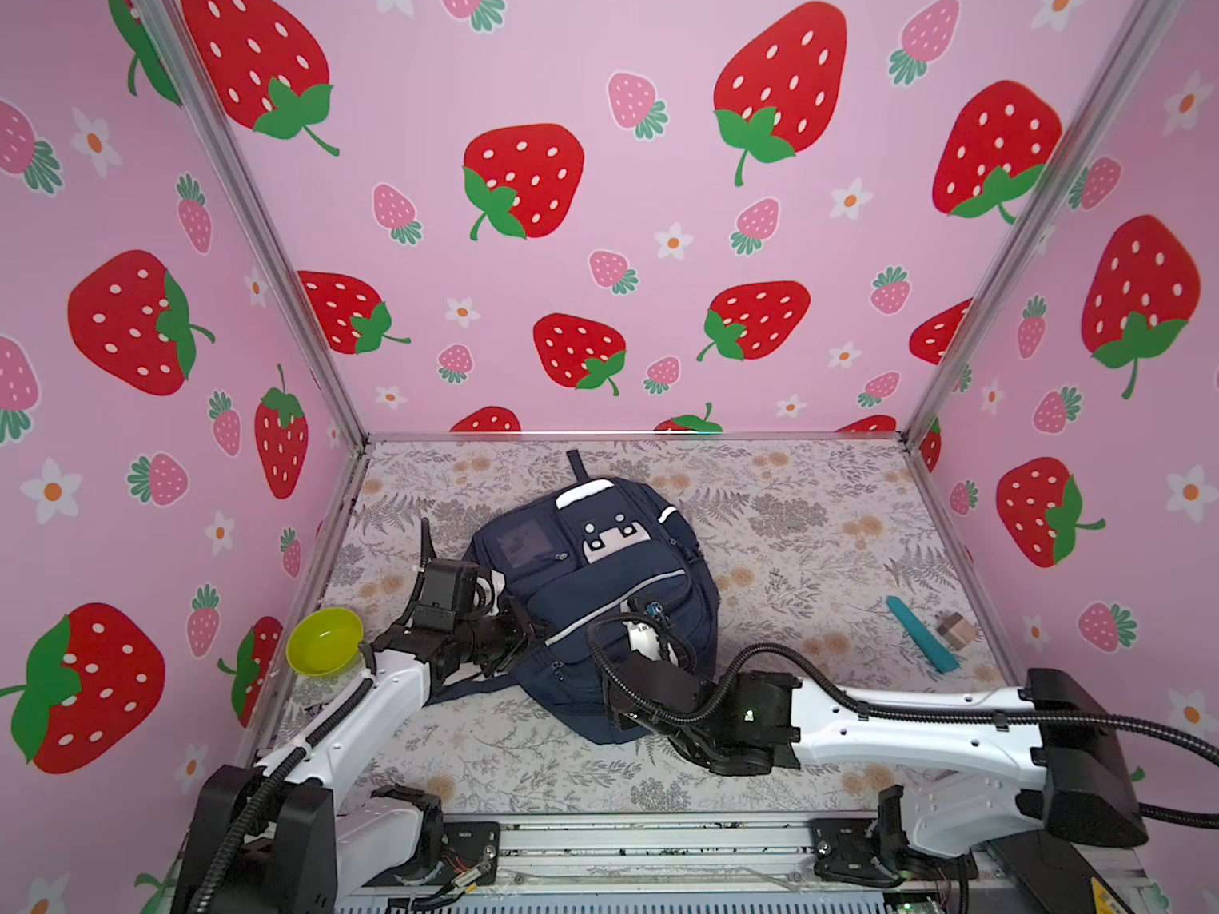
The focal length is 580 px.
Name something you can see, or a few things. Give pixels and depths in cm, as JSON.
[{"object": "green bowl", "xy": [318, 641], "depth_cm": 92.1}]
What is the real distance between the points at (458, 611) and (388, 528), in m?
0.465
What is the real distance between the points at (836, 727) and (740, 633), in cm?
47.7
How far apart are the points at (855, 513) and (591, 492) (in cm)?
50.9
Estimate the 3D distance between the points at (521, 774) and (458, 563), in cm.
33.8
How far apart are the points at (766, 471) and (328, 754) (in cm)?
94.2
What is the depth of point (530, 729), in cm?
86.0
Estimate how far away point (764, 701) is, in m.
0.524
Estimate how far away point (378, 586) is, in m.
1.014
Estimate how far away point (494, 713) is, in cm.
87.7
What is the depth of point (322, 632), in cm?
94.3
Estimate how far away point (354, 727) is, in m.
0.500
